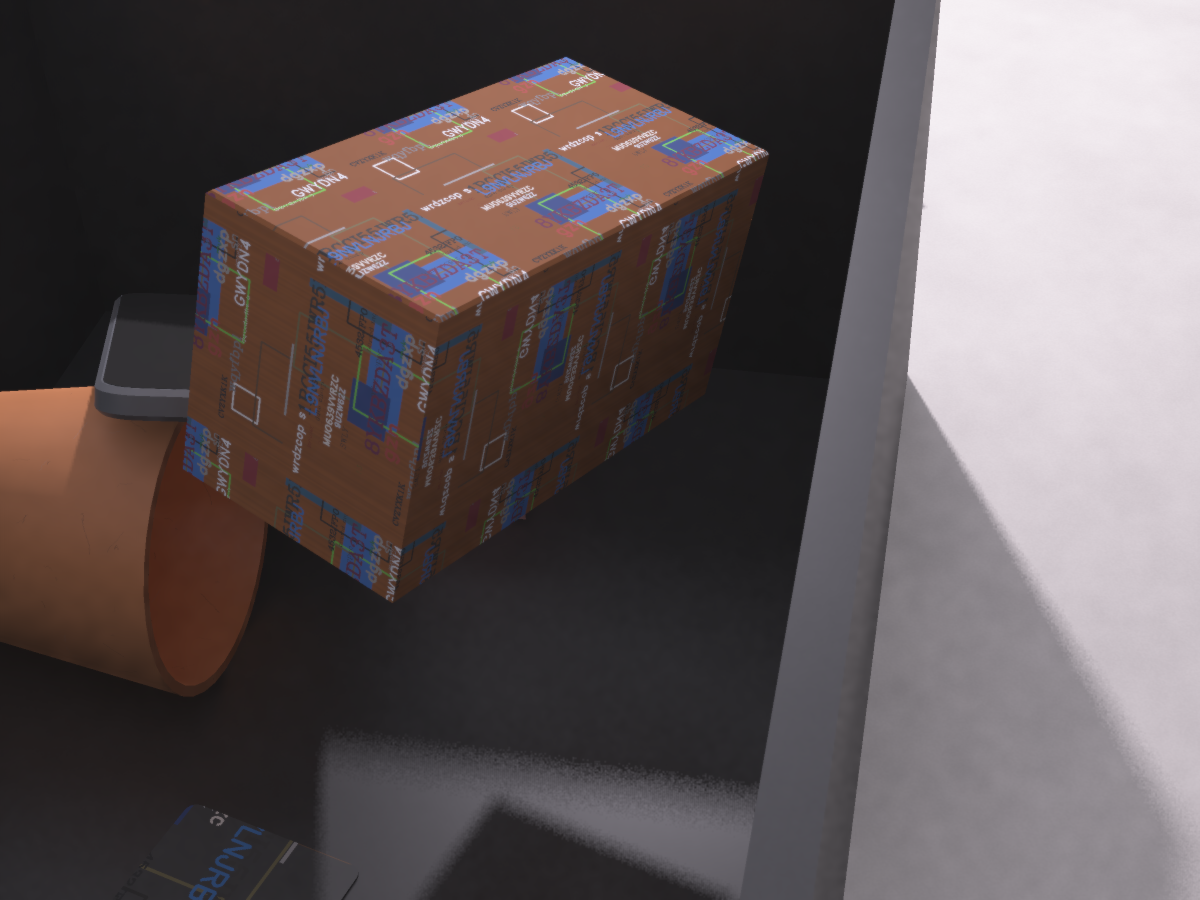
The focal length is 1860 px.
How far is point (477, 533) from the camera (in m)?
0.419
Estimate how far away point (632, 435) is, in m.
0.467
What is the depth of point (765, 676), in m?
0.528
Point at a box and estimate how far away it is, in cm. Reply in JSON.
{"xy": [460, 314], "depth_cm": 36.5}
